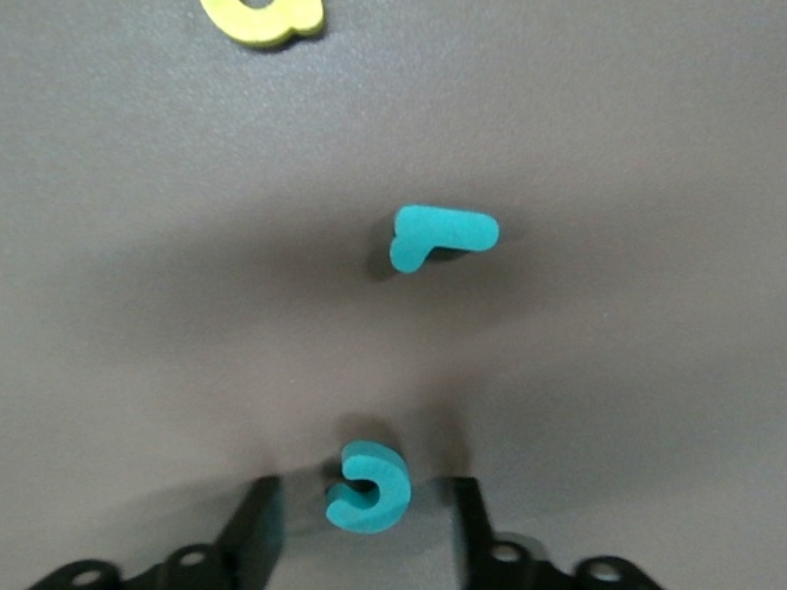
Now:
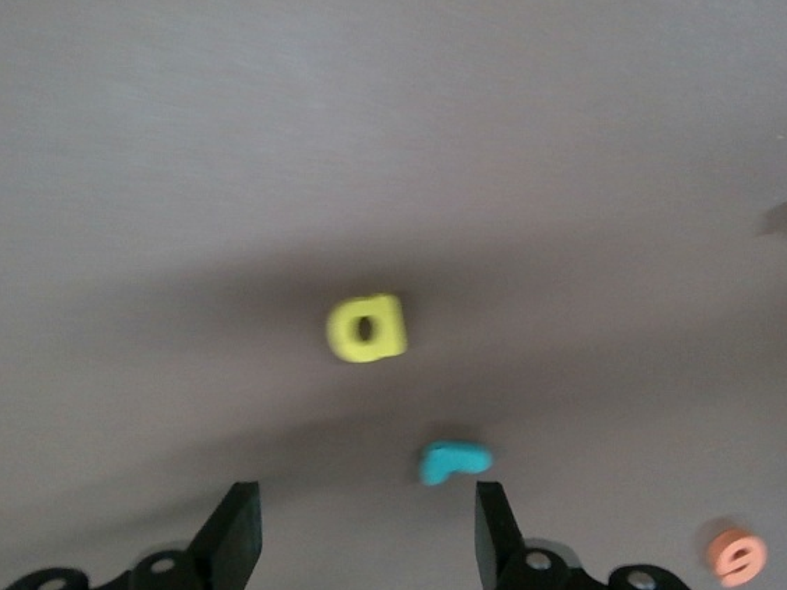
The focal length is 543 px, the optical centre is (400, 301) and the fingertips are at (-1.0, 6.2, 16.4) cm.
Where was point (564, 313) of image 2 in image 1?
out of view
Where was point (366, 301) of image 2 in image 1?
out of view
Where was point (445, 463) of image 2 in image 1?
[424, 232]
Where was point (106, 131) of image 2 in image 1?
out of view
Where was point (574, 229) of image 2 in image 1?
out of view
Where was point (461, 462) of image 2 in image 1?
[451, 230]
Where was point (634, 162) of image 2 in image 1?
out of view
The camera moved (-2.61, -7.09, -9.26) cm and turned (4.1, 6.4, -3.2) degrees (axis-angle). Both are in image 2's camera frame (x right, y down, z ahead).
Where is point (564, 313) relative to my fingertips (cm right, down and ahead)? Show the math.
Match in image 1: out of view, so can't triangulate
Estimated depth ≈ 22.6 cm
Right of the camera = (x − centre x) × depth ÷ focal length = (564 − 400) × 22.6 ÷ 543 = 6.8 cm
Down from the camera = (y − centre y) × depth ÷ focal length = (313 − 301) × 22.6 ÷ 543 = 0.5 cm
From the fingertips = (right, down, depth) − fingertips = (6.8, 0.5, 22.6) − (-1.0, 6.2, 16.4) = (7.8, -5.7, 6.2) cm
Would closing now pinch that exact spot? no
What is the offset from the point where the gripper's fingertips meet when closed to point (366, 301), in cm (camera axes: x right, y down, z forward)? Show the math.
Match in image 1: out of view, so can't triangulate
Estimated depth ≈ 20.4 cm
Right of the camera = (x − centre x) × depth ÷ focal length = (366 − 400) × 20.4 ÷ 543 = -1.3 cm
Down from the camera = (y − centre y) × depth ÷ focal length = (301 − 301) × 20.4 ÷ 543 = 0.0 cm
From the fingertips = (right, down, depth) − fingertips = (-1.3, 0.0, 20.4) − (-1.0, 6.2, 16.4) = (-0.3, -6.2, 4.0) cm
Would closing now pinch that exact spot? no
